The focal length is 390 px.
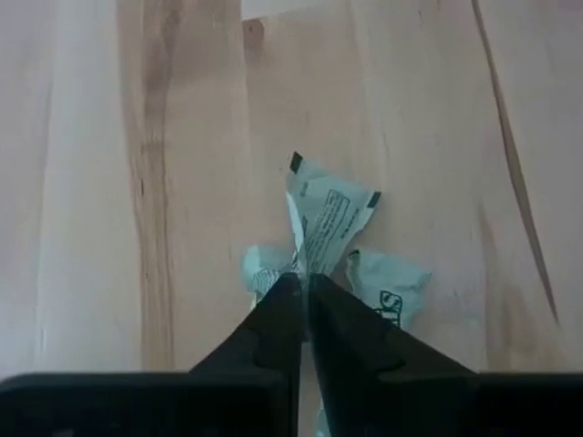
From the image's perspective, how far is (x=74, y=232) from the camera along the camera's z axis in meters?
0.148

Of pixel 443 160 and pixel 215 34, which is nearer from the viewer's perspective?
pixel 443 160

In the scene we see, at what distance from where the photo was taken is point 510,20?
0.143 metres

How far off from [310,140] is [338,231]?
0.037 meters

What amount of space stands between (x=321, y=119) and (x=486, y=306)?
0.269 feet

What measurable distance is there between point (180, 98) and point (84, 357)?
0.342ft

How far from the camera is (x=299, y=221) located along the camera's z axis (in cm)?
12.8

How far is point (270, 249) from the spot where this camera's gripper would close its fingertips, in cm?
2.9

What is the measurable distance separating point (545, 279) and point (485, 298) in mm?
18

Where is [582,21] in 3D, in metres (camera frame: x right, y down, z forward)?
(0.098, -0.067, 0.139)

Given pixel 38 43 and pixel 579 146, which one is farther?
pixel 38 43

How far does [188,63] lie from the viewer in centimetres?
16.0

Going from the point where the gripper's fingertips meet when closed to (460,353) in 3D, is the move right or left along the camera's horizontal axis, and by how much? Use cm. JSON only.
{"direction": "right", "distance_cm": 4.6}

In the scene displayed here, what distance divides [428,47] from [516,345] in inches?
4.08

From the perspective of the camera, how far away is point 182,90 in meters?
0.157

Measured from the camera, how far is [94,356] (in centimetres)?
13.5

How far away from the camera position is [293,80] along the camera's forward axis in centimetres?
15.0

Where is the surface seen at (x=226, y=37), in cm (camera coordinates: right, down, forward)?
(-2.7, -7.4, 16.0)

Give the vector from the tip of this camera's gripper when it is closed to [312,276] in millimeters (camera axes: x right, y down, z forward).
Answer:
(2, -4, -3)

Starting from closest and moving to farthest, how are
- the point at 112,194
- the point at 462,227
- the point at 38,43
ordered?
the point at 462,227 < the point at 112,194 < the point at 38,43

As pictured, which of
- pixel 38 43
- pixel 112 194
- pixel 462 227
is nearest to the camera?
pixel 462 227

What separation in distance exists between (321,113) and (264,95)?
0.024 metres

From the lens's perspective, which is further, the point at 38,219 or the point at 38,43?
the point at 38,43

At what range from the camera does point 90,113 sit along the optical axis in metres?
0.161

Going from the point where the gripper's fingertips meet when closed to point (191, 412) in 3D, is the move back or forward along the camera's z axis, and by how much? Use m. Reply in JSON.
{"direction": "back", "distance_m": 0.075}

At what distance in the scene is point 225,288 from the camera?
134 millimetres

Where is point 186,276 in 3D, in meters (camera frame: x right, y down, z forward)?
(-0.037, 0.020, 0.137)
